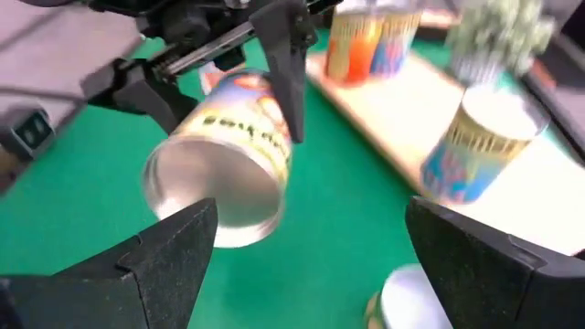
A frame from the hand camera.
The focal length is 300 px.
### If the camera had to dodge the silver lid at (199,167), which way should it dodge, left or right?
right

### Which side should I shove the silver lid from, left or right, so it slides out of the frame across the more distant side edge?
left

